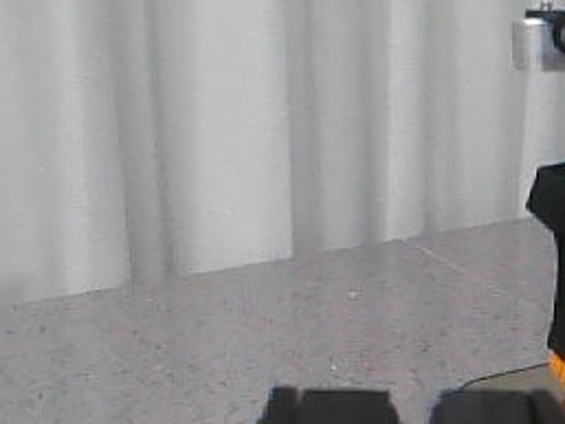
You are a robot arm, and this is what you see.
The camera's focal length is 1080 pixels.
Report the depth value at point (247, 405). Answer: Roughly 59.4 centimeters.
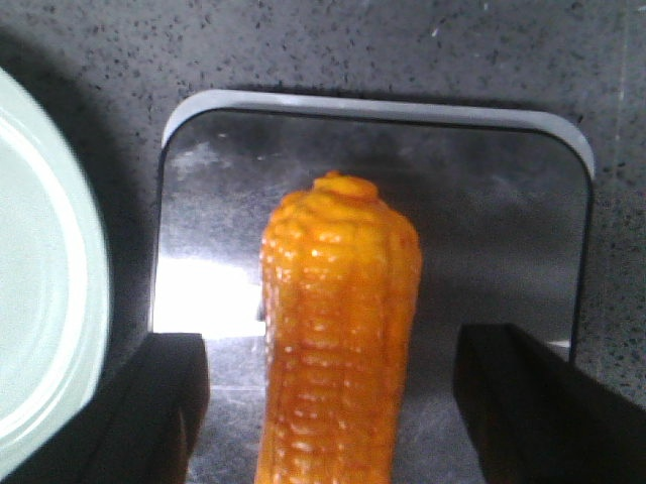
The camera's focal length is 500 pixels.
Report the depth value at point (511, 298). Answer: Roughly 15.6 centimeters.
